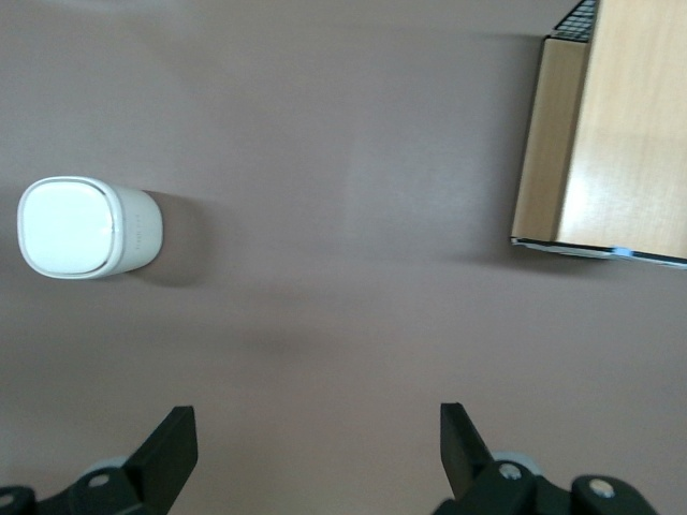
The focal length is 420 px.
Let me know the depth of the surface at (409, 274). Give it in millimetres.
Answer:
636 millimetres.
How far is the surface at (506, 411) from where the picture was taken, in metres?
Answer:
0.650 metres.
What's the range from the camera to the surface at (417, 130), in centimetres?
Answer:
61.5 centimetres.
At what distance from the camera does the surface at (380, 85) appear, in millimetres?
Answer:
610 millimetres.
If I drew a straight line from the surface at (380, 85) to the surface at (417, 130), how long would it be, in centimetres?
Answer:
8.6 centimetres.
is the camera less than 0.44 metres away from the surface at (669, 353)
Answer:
Nope.
